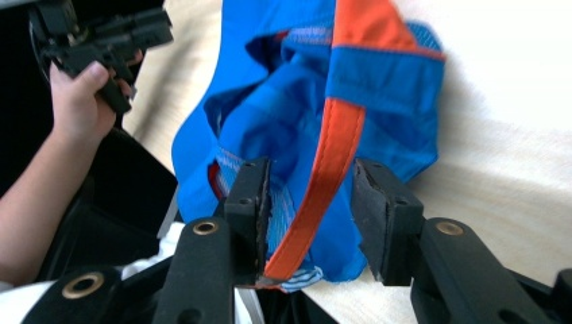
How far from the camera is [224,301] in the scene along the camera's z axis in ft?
0.159

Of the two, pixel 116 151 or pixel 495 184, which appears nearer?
pixel 495 184

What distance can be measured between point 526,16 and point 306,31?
9.5cm

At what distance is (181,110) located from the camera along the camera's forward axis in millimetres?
353

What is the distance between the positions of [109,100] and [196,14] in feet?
0.539

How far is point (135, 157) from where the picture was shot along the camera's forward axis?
50.36 inches

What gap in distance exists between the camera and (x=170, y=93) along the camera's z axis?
0.396m

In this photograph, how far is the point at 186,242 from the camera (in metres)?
0.064

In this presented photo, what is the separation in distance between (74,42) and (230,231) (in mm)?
369

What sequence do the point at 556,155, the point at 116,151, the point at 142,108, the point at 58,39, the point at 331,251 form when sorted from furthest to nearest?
1. the point at 116,151
2. the point at 142,108
3. the point at 58,39
4. the point at 331,251
5. the point at 556,155

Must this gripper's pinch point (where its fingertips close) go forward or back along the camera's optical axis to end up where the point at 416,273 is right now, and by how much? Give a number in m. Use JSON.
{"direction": "back", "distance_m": 0.041}

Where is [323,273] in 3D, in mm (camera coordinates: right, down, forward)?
(19, 56, 146)

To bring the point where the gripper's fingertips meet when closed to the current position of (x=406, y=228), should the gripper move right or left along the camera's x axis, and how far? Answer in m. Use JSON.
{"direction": "right", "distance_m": 0.020}

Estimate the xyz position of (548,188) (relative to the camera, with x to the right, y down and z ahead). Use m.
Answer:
(0.090, 0.009, 0.099)

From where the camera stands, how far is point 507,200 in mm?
106

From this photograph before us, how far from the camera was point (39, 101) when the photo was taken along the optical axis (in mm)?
1004

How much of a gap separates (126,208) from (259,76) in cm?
133.5

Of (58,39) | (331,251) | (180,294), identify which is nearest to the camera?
(180,294)

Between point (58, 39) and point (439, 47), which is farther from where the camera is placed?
point (58, 39)

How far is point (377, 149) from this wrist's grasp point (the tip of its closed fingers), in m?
0.030

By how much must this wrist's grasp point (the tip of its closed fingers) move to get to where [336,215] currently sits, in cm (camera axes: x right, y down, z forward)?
(1.8, 2.1, 4.0)

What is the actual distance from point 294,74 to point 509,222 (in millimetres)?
117

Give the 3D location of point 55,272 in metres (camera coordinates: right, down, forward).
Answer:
(-0.339, 0.163, 0.430)

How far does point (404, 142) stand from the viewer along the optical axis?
11.9 centimetres

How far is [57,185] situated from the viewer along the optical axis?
38.4cm

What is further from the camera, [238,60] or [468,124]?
[238,60]

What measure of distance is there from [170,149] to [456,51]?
30.6 centimetres
